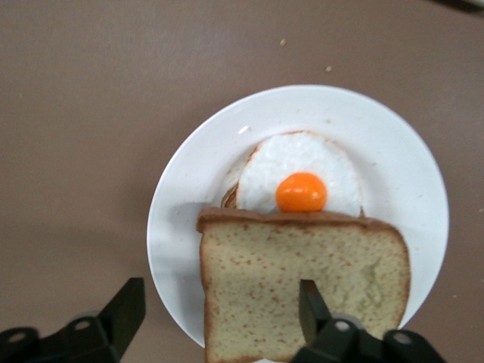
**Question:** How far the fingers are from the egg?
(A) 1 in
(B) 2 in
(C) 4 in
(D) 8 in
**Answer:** C

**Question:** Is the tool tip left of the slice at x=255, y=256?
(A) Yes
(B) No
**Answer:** A

